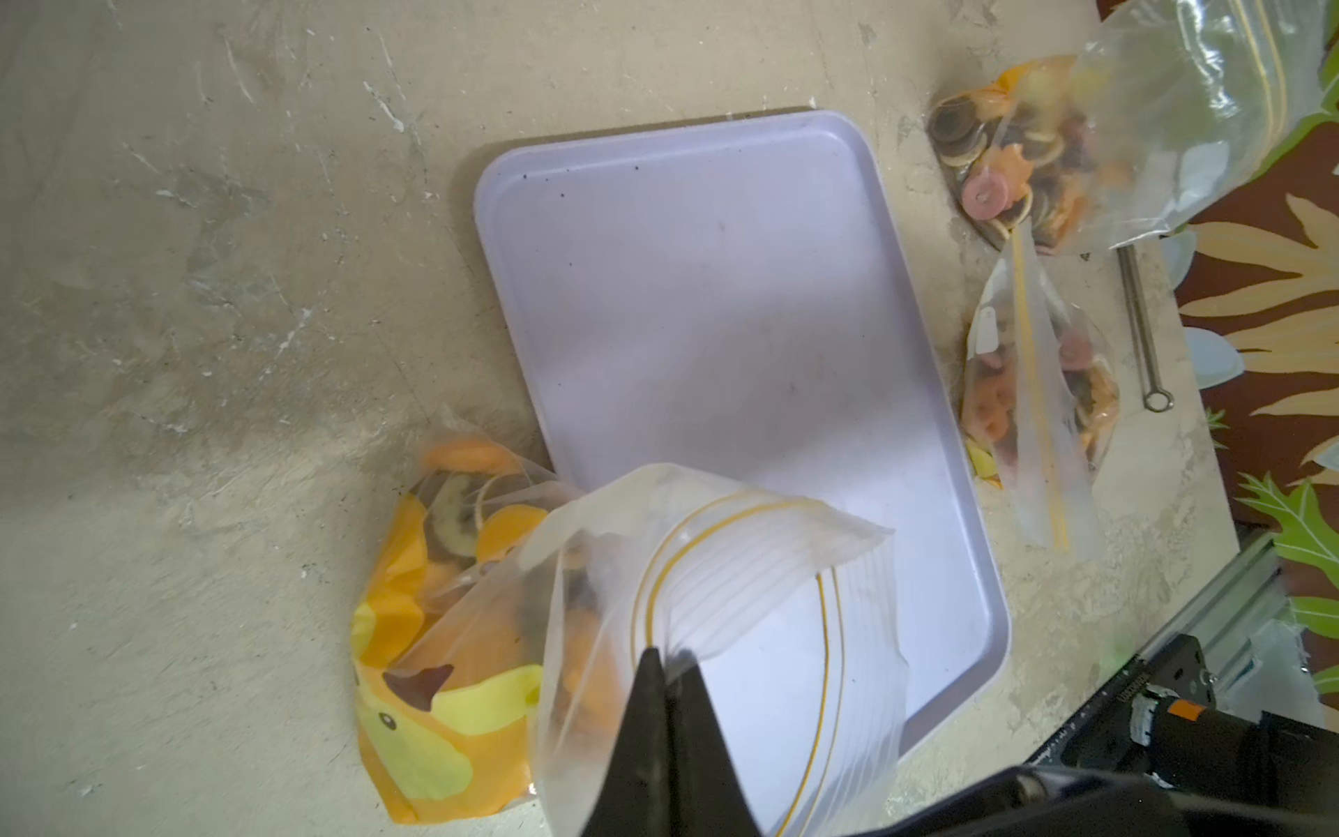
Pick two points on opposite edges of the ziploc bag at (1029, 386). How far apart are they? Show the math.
Physical size ≈ 11.0 cm
Edges: (965, 381), (1118, 395)
Size in the image = sqrt((1118 - 965)^2 + (395 - 381)^2) = 154 px
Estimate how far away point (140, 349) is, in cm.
18.7
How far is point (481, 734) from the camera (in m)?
0.16
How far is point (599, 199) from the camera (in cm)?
26.0
